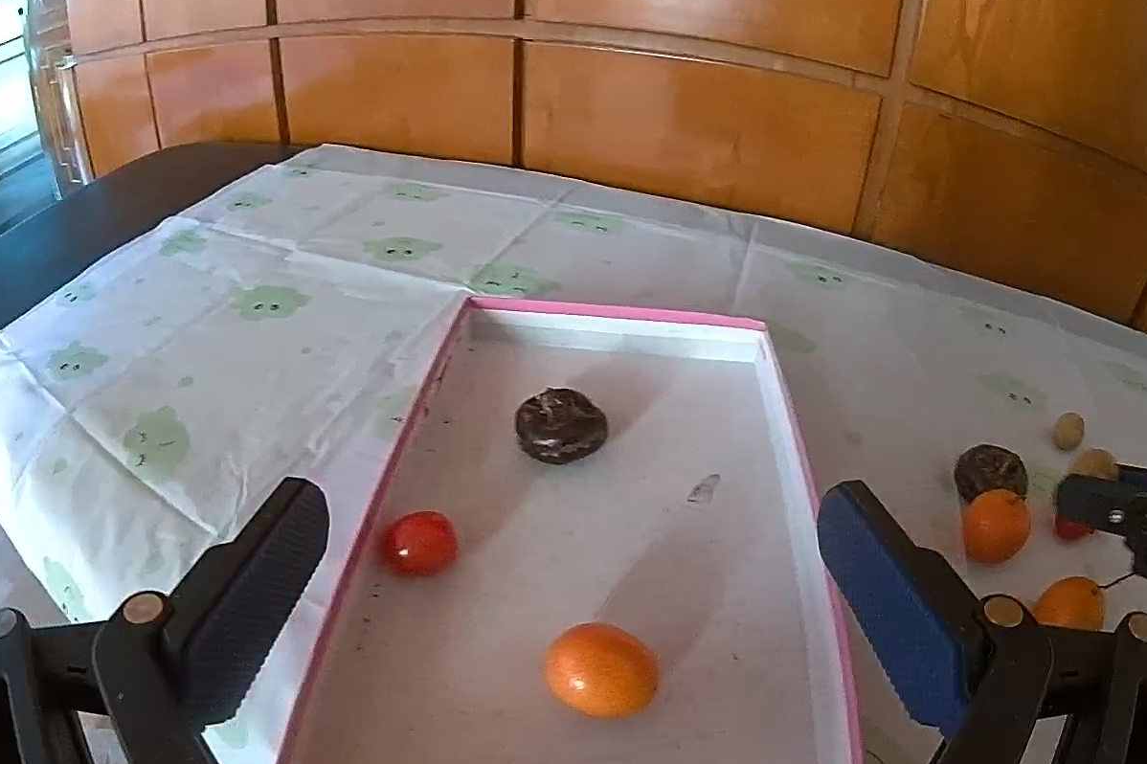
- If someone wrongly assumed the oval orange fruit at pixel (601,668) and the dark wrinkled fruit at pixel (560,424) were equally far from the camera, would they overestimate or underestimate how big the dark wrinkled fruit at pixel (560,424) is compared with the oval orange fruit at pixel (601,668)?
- underestimate
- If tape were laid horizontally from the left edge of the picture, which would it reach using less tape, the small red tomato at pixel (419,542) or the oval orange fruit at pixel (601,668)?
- the small red tomato
